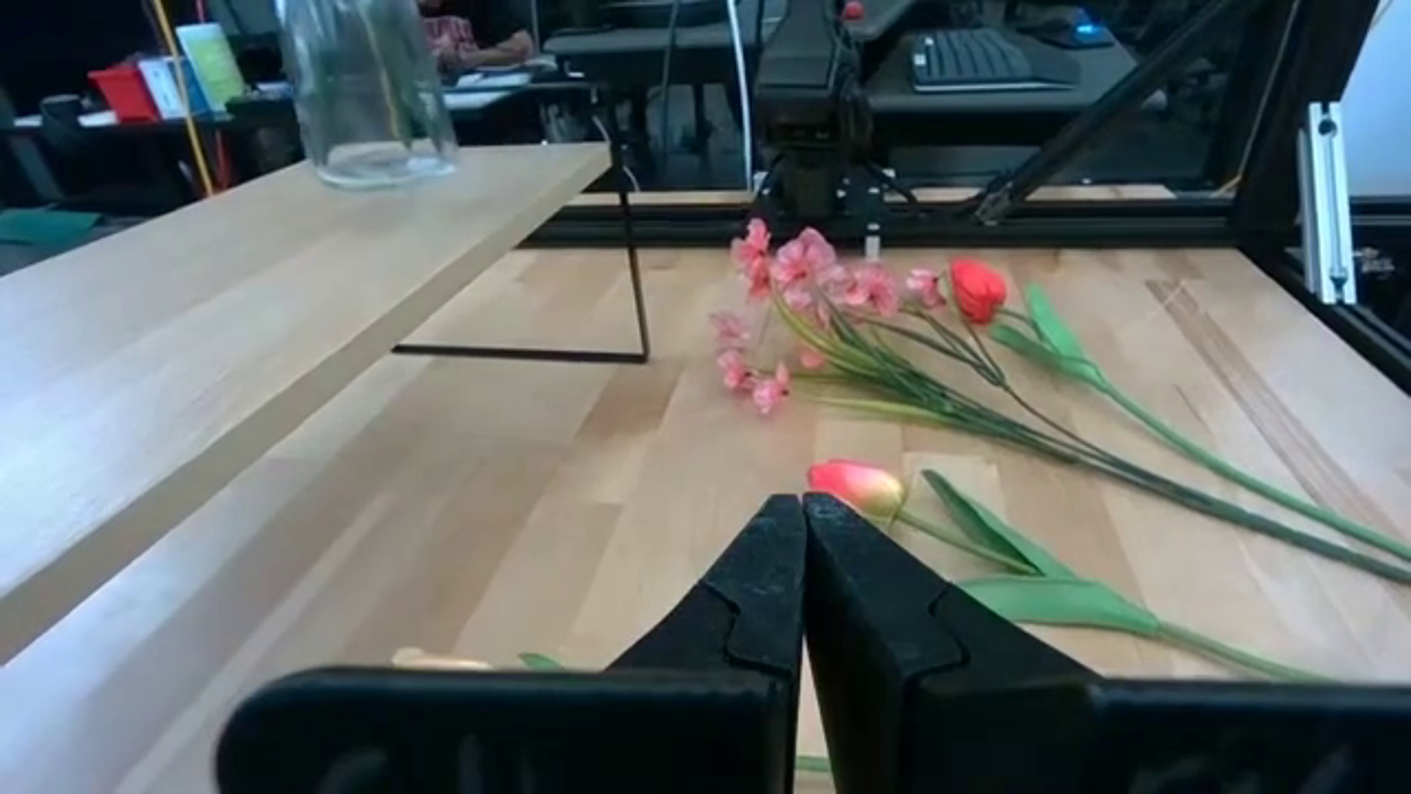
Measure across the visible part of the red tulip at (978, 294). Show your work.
Real size ≈ 4.4 cm
Edge pixels: (978, 263), (978, 323)
Size in the image = 323 - 263 = 60 px
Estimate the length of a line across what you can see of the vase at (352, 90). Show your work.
Real size ≈ 6.3 cm
Edge pixels: (296, 102), (434, 73)
Size in the image = sqrt((434 - 296)^2 + (102 - 73)^2) = 141 px
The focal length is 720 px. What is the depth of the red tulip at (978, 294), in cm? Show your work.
Distance from the camera = focal length * real size / size in the image = 720 * 4.4 / 60 = 52.8 cm
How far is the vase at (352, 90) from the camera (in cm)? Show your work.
Distance from the camera = focal length * real size / size in the image = 720 * 6.3 / 141 = 32.2 cm
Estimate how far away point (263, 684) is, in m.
0.293
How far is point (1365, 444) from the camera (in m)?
0.369
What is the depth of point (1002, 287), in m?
0.498
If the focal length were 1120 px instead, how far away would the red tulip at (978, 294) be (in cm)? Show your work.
Distance from the camera = focal length * real size / size in the image = 1120 * 4.4 / 60 = 82.1 cm
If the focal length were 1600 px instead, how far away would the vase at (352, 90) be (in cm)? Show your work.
Distance from the camera = focal length * real size / size in the image = 1600 * 6.3 / 141 = 71.5 cm
